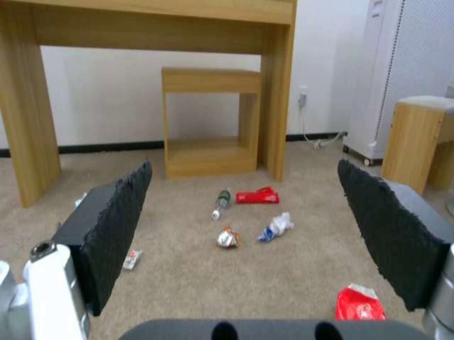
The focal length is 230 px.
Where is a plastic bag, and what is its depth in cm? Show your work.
Location: (358, 302)
Edges: (337, 301), (379, 301)
Size in pixels = 379 - 337 = 42 px
Actual size ≈ 12.5 cm
Distance = focal length · actual size / size in pixels = 230 · 12.5 / 42 = 68.5 cm
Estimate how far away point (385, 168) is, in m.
1.394
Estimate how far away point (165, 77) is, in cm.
124.5
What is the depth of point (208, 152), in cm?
152.0
